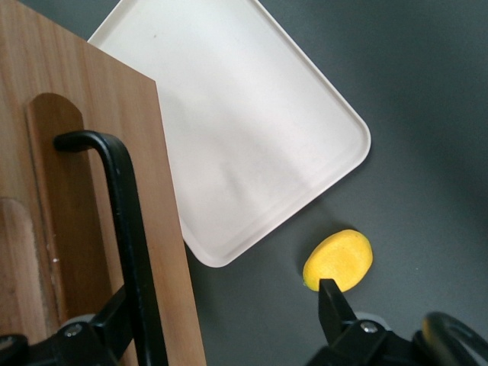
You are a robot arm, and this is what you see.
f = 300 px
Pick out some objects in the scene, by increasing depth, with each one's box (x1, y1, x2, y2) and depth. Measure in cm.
1. wooden cabinet door: [0, 0, 205, 366]; 13.0 cm
2. yellow mango: [303, 230, 373, 292]; 31.0 cm
3. white plastic tray: [89, 0, 371, 267]; 37.0 cm

